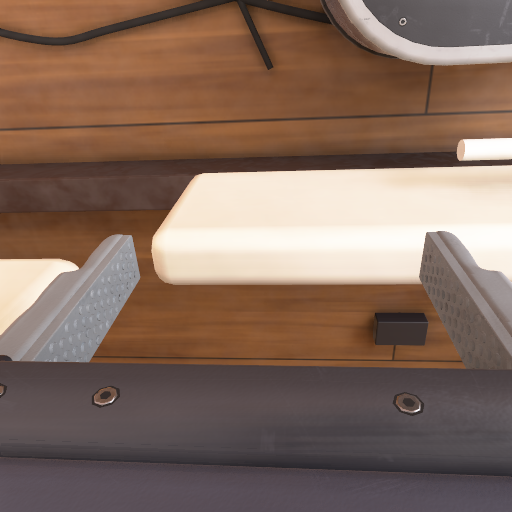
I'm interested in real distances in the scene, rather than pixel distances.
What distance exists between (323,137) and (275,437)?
0.698 metres

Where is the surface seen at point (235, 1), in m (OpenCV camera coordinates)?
(-0.031, -0.379, 0.626)

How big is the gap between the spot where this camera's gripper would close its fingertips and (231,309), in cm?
74.0

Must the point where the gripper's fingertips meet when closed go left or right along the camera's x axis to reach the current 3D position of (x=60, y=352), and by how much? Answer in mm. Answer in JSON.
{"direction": "left", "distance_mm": 60}

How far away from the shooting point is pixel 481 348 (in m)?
0.109

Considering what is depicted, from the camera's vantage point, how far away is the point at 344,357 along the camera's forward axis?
931 mm

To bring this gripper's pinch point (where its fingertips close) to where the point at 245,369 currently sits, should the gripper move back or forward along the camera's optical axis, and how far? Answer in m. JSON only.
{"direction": "back", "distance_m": 0.088}

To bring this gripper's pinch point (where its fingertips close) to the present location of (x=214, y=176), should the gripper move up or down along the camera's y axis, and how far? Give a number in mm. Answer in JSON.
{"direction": "up", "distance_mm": 76}

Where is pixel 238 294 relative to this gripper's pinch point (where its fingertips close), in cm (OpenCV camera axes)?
(-4.4, 8.0, 71.0)

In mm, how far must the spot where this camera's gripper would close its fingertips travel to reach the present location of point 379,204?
178

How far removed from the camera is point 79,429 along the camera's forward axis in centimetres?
6.6

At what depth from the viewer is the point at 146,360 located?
0.977 metres

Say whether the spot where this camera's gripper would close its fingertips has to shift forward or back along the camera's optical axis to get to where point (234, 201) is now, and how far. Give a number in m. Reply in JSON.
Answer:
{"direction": "forward", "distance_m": 0.172}

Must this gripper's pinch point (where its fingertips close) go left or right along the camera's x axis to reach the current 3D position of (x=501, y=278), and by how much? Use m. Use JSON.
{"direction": "right", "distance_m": 0.064}

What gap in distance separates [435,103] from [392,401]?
0.716 meters

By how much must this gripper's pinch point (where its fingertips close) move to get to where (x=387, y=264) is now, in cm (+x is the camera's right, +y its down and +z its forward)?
(8.0, 0.6, 11.7)

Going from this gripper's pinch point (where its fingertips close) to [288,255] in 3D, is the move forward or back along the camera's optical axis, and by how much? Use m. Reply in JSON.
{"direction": "forward", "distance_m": 0.119}

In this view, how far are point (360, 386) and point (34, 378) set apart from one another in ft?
0.192

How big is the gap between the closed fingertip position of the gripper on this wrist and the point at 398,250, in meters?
0.141

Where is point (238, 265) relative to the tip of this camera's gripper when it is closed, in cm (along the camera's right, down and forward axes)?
(-1.9, 0.7, 12.5)
